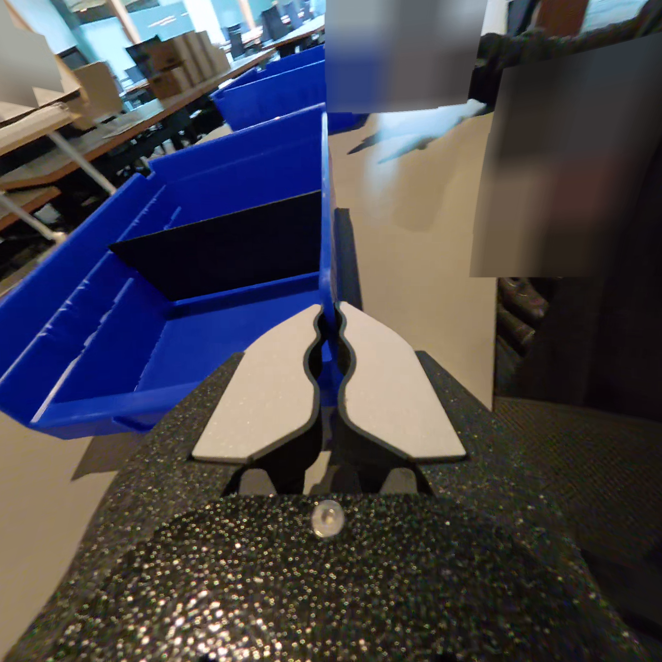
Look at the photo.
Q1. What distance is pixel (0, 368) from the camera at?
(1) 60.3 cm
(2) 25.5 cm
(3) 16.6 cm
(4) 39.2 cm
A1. 3

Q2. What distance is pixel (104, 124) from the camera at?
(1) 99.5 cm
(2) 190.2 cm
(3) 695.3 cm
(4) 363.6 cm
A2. 2

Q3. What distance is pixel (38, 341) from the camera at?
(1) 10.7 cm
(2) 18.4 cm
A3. 2

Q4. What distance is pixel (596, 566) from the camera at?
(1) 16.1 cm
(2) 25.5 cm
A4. 1

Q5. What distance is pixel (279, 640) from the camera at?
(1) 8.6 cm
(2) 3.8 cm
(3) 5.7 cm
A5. 2

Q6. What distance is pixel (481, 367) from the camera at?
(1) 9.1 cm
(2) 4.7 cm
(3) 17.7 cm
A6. 3

